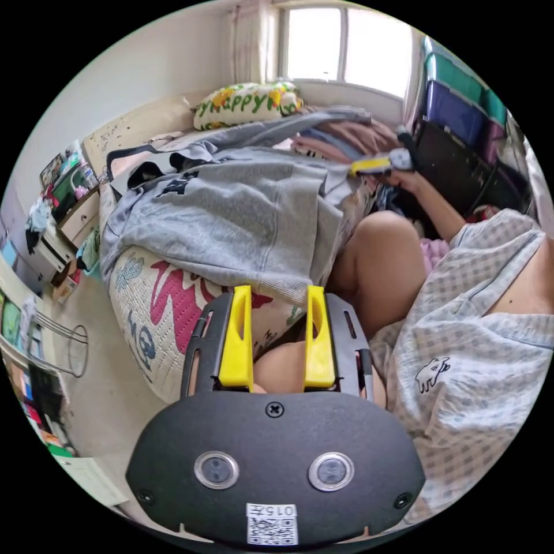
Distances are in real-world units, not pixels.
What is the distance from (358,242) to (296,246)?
183 mm

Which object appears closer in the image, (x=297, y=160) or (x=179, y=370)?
(x=179, y=370)

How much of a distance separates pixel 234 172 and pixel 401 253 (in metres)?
0.414

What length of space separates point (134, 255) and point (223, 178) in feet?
0.880

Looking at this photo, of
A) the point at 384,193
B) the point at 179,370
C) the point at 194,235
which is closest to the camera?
the point at 179,370

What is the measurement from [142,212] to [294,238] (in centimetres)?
40.3

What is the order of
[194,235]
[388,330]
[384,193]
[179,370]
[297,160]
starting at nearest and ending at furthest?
[179,370] < [194,235] < [388,330] < [297,160] < [384,193]

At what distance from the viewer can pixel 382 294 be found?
1.011 feet

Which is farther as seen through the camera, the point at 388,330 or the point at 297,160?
the point at 297,160

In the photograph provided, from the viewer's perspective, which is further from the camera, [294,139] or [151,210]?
[294,139]

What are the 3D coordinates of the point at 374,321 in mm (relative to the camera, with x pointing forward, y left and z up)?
(345, -232, -95)

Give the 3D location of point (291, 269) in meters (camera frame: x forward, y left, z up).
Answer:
(0.232, -0.018, 0.019)

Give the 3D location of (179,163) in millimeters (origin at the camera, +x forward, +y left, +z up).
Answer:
(425, 361, 430)

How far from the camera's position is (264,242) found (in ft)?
0.800

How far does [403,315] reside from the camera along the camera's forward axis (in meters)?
0.297

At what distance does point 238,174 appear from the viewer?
1.065 feet

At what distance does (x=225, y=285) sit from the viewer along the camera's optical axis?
0.219 m

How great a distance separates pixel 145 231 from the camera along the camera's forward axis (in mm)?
249

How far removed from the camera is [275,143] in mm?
517

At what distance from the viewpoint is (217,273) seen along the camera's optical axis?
8.45 inches

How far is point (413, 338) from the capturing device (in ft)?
0.685

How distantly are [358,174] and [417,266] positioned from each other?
1.002 feet

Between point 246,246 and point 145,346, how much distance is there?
212mm
